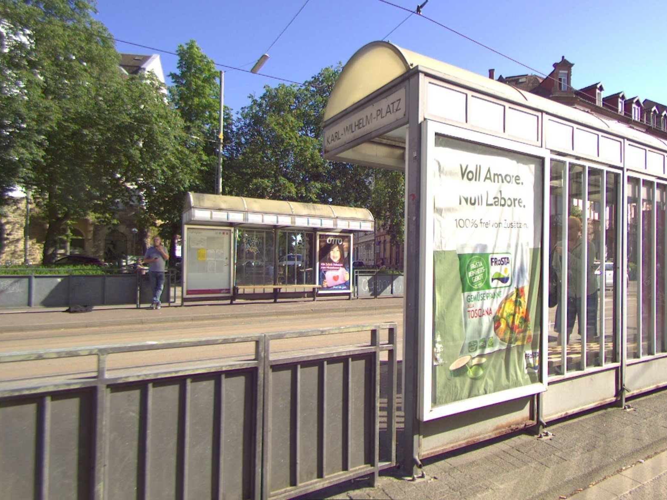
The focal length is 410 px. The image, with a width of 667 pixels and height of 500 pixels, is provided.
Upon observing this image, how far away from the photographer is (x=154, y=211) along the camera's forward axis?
24976mm

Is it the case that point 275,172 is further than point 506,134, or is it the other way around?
point 275,172

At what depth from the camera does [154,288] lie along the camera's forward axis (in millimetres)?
10523

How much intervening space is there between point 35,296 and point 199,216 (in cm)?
402

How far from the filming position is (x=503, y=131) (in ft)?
10.1

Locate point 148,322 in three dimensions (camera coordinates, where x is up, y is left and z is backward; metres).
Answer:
(-1.48, 3.91, -8.91)

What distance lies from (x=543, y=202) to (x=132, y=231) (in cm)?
3651

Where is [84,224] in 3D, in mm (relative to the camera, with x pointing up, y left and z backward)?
(1987, 20428, -35022)

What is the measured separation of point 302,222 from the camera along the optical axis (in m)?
11.4

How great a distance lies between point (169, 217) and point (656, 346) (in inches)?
824

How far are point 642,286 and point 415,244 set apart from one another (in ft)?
13.0

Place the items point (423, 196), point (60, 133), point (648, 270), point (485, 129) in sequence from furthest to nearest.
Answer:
point (60, 133)
point (648, 270)
point (485, 129)
point (423, 196)

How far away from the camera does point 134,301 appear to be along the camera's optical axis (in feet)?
35.0

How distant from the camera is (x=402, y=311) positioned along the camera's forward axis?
1140 cm

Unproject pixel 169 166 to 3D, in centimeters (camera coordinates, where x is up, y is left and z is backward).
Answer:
(376, 759, -1960)

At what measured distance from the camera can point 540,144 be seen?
3.26 metres

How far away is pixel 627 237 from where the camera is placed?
13.2 feet

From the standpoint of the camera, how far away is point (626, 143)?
4032 millimetres

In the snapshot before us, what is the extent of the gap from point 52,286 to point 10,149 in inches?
369

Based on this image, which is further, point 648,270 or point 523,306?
point 648,270

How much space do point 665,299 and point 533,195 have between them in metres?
2.91

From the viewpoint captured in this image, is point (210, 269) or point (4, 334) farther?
point (210, 269)

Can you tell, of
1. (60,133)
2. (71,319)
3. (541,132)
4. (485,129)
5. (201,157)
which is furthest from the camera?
(201,157)
